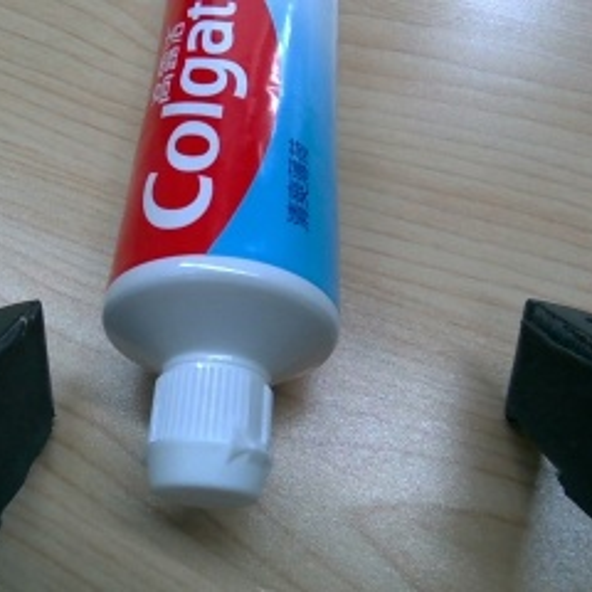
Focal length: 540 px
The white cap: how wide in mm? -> 17 millimetres.
